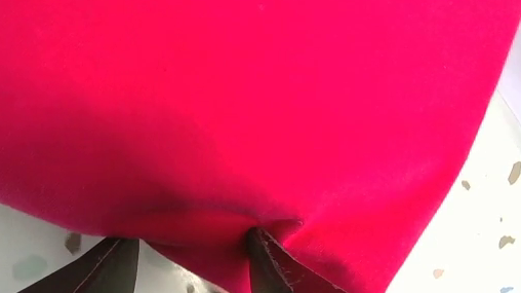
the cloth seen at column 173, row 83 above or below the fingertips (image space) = above
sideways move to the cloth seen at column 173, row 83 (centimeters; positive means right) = -0.5
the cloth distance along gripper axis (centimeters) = 3.0
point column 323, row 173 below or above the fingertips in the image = above
